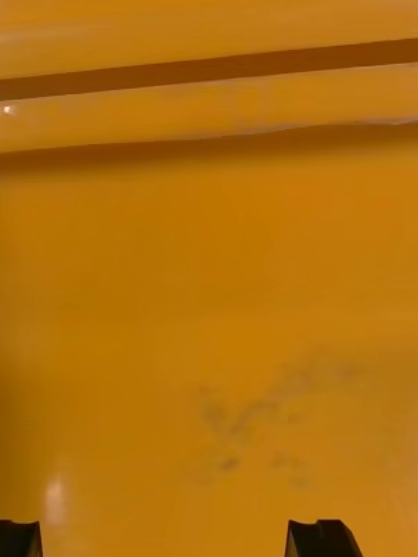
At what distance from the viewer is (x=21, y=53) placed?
0.162 metres

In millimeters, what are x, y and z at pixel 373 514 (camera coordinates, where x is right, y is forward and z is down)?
(81, 279, 117)

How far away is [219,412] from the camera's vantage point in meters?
0.262

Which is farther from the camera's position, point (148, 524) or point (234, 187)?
point (148, 524)

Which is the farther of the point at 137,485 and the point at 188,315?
the point at 137,485

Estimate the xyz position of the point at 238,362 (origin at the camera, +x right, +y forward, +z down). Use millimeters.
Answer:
(13, 255, 39)

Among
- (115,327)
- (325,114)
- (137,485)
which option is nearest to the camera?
(325,114)

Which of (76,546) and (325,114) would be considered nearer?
(325,114)

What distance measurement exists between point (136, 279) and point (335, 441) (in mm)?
123

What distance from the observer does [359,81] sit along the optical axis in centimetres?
15.9

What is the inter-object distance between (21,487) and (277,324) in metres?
0.156

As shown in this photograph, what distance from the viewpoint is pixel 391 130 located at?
22.5 centimetres

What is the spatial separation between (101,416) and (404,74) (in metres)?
0.196

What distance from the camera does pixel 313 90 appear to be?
15.9 cm

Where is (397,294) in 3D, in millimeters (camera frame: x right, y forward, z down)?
(82, 245, 7)

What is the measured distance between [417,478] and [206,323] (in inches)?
5.08

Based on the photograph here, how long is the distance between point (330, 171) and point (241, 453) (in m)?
0.140

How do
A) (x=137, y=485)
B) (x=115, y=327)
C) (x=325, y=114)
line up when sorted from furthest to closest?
(x=137, y=485) > (x=115, y=327) > (x=325, y=114)

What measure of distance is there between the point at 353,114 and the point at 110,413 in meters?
0.176

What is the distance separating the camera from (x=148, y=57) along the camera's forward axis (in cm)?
16.0

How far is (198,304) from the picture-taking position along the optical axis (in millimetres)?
247

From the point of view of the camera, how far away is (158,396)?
0.853ft

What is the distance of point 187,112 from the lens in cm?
16.1
